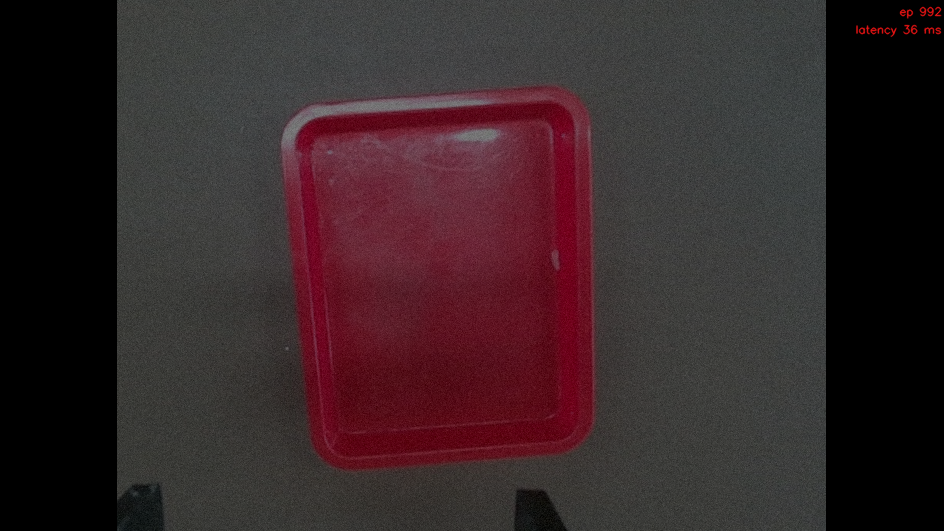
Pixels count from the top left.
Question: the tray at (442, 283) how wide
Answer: Approx. 10.5 inches

